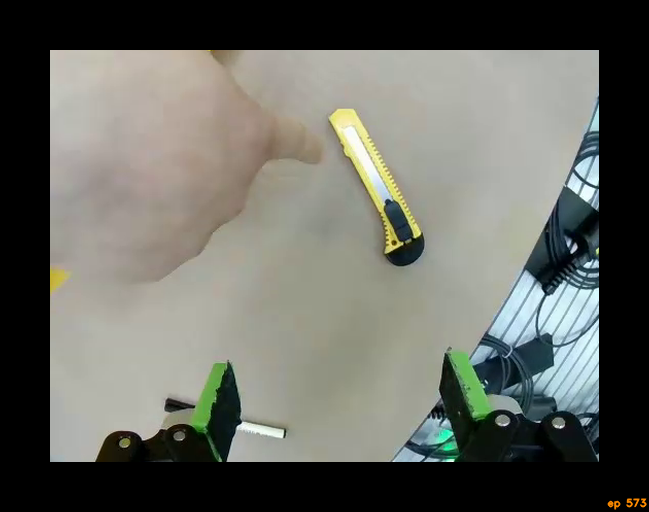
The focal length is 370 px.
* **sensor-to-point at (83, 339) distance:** 36 cm
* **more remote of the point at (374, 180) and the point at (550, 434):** the point at (374, 180)
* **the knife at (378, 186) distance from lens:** 31 cm
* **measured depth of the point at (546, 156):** 31 cm
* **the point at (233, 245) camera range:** 33 cm
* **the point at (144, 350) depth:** 36 cm
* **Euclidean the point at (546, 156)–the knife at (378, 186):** 17 cm
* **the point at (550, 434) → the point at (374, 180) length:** 26 cm
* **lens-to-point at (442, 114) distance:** 30 cm
